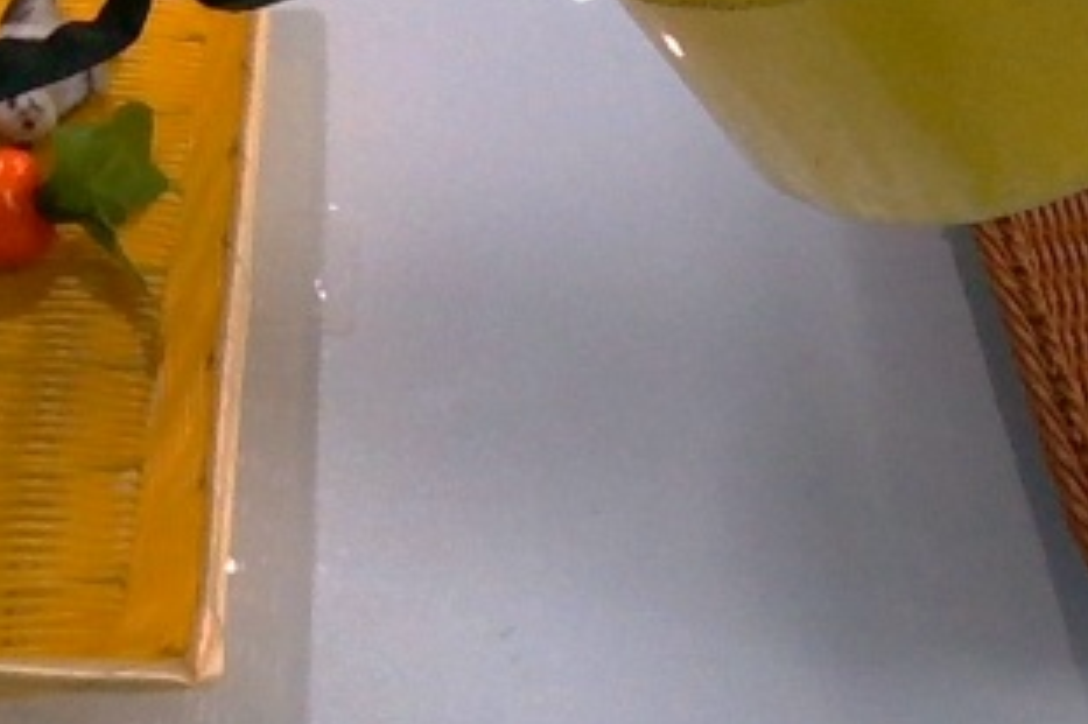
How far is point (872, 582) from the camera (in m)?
0.488
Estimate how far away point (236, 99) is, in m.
0.509
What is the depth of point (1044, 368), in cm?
42.0
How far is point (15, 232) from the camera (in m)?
0.512
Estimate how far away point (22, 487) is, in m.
0.469
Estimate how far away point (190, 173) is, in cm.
52.7
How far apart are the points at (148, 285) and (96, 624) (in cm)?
13.8
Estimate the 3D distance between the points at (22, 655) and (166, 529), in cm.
6.8
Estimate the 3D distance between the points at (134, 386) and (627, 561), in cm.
18.7
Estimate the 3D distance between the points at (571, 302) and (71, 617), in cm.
21.8
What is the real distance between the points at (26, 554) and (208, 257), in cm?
11.6
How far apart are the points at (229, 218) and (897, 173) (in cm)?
31.2
